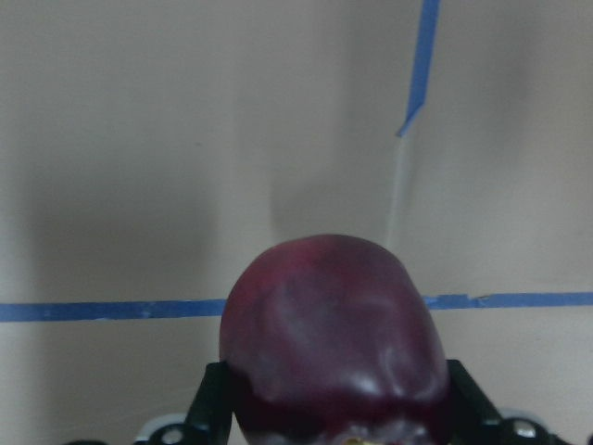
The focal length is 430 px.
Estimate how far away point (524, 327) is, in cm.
28.5
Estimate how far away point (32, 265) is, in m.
0.21
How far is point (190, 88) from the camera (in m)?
0.21
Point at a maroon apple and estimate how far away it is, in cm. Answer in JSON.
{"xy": [332, 351], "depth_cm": 13.8}
